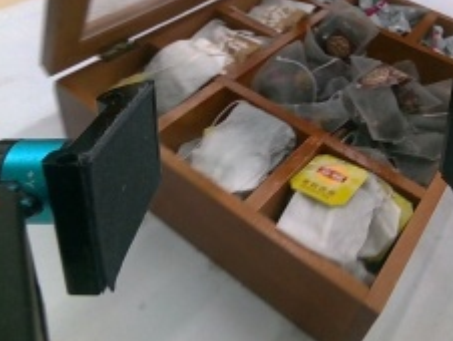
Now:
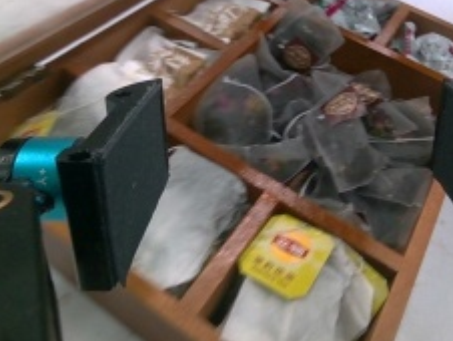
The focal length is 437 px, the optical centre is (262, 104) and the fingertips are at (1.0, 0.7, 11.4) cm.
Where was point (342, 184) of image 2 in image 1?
[376, 135]
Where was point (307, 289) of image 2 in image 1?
[346, 201]
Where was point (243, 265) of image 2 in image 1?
[294, 183]
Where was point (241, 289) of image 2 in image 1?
[292, 199]
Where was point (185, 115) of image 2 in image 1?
[245, 80]
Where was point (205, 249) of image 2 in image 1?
[263, 171]
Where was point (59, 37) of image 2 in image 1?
[147, 17]
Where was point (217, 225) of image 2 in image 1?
[272, 158]
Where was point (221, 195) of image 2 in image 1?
[276, 135]
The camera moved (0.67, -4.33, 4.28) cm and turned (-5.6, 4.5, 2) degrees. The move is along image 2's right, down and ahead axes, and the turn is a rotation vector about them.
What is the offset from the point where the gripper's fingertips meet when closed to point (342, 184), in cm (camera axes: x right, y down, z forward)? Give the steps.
Match in image 1: (376, 135)
Lens distortion: small
With the camera's turn undone = (376, 135) rotated by (5.6, -4.5, -2) degrees = (340, 89)
Disparity in y = 89 - 184 = -95 px
Pixels from centre = 89 - 104 = -15 px
Depth = (focal length * move down - pixels from centre * move ahead) / disparity = (437 * (-4.33) - (-15) * 4.28) / (-95) = (-1892.21 - (-64.2)) / (-95) = -1828.01 / (-95) = 19.2 cm
Right of the camera = (x - centre x) * depth / focal length = (342 - 262) * 19.2 / 437 = 3.5 cm
Down from the camera = (y - centre y) * depth / focal length = (184 - 104) * 19.2 / 437 = 3.5 cm
From the fingertips = (right, down, depth) - fingertips = (3.5, 3.5, 19.2) - (1.0, 0.7, 11.4) = (2.5, 2.8, 7.8) cm
Would the fingertips close on that exact spot? no
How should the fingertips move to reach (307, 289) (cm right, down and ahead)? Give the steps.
Match in image 1: (346, 201)
Lens distortion: small
With the camera's turn undone = (346, 201) rotated by (5.6, -4.5, -2) degrees = (312, 154)
Disparity in y = 154 - 289 = -135 px
Pixels from centre = 154 - 104 = 50 px
Depth = (focal length * move down - pixels from centre * move ahead) / disparity = (437 * (-4.33) - 50 * 4.28) / (-135) = (-1892.21 - 214) / (-135) = -2106.21 / (-135) = 15.6 cm
Right of the camera = (x - centre x) * depth / focal length = (307 - 262) * 15.6 / 437 = 1.6 cm
Down from the camera = (y - centre y) * depth / focal length = (289 - 104) * 15.6 / 437 = 6.6 cm
From the fingertips = (right, down, depth) - fingertips = (1.6, 6.6, 15.6) - (1.0, 0.7, 11.4) = (0.6, 5.9, 4.2) cm
Would the fingertips close on that exact spot? no
